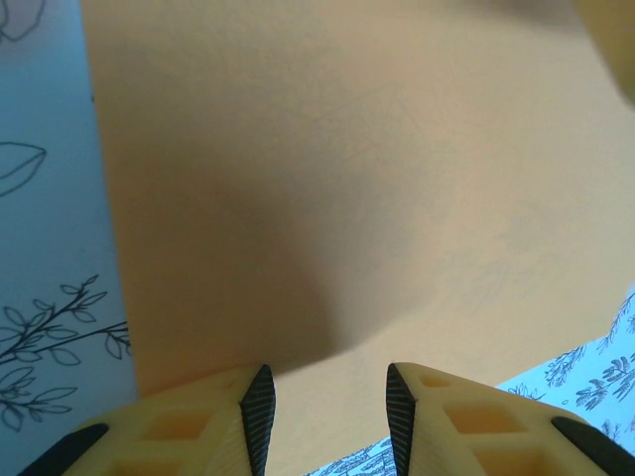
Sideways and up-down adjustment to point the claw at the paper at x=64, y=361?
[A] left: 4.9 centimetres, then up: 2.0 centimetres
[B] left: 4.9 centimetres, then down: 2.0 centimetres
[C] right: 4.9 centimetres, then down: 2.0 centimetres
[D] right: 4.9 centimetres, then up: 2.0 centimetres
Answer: A
